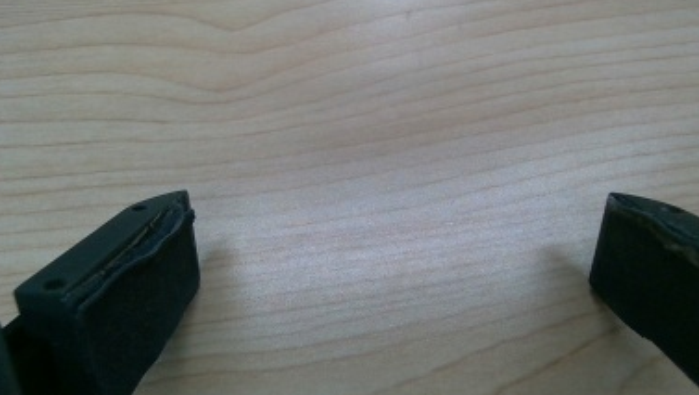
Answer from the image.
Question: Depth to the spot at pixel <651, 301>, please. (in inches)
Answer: 2.9 in.

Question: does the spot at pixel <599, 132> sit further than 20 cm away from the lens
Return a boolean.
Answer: False

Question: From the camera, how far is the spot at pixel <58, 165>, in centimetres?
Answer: 12.4 cm.

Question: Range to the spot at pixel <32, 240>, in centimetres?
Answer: 11.3 cm.

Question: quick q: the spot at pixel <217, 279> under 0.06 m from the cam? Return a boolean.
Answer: False

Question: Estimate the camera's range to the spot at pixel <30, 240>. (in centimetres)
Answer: 11.3 cm.

